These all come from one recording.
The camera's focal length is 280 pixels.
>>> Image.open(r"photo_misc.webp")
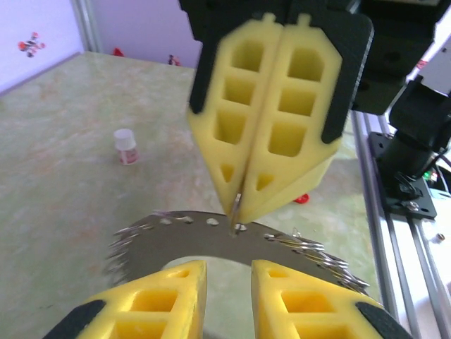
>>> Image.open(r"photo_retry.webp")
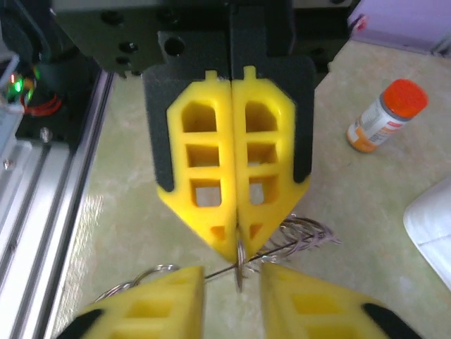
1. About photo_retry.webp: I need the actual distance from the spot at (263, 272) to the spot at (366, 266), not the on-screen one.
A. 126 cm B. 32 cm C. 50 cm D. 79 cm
B
